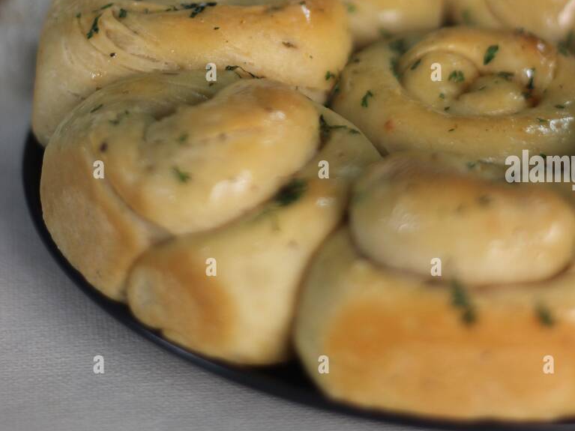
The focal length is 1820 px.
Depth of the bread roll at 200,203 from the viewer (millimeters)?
~382 mm

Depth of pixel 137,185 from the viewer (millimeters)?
~385 mm

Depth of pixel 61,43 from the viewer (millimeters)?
~423 mm

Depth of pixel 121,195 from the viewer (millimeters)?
~388 mm

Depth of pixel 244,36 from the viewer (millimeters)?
~418 mm

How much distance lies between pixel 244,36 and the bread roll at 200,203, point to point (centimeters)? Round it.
~5 cm

